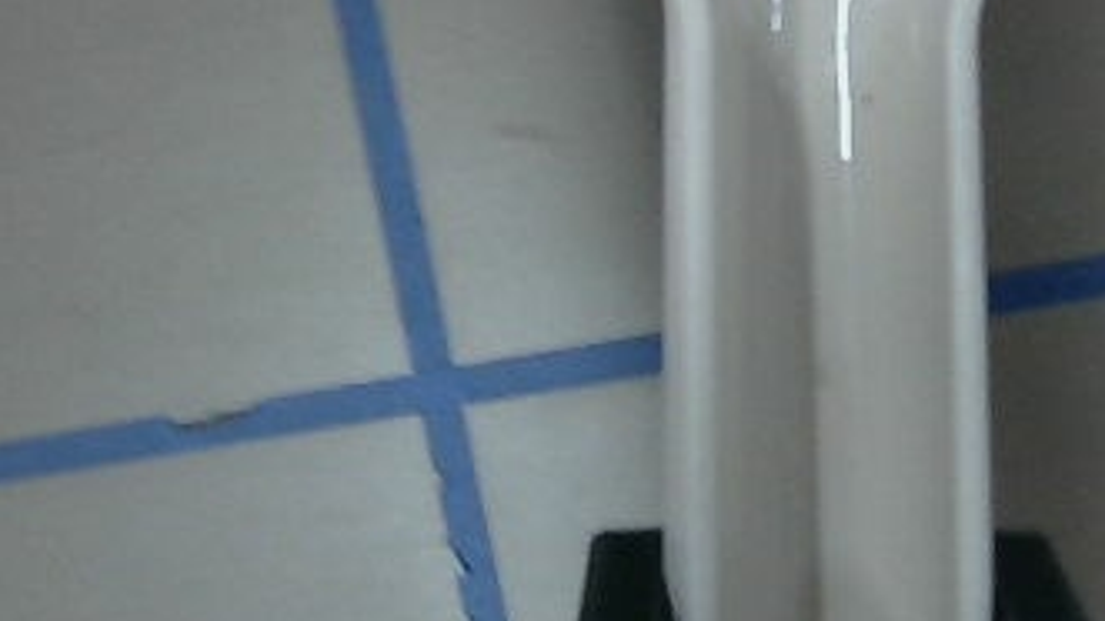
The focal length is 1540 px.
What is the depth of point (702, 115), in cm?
15.2
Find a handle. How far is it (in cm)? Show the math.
Pixel: (826, 258)
Edge pixels: (669, 447), (986, 447)
Size in the image = 986 - 669 = 317 px
True size ≈ 3.0 cm
Depth = focal length * true size / size in the image = 1540 * 3.0 / 317 = 14.6 cm
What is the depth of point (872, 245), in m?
0.15
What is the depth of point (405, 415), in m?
0.35
